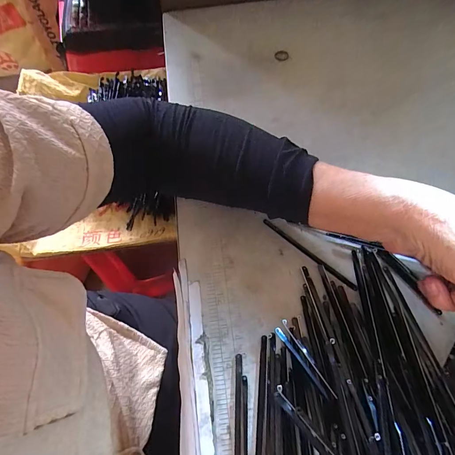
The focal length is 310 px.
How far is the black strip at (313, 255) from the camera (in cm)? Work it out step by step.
Opposite edges: (263, 220), (357, 290)
Physical size: about 10.6 cm
Apparent size = sqrt((357 - 263)^2 + (290 - 220)^2) = 117 px
Distance = focal length * physical size / apparent size = 310 * 10.6 / 117 = 28.1 cm
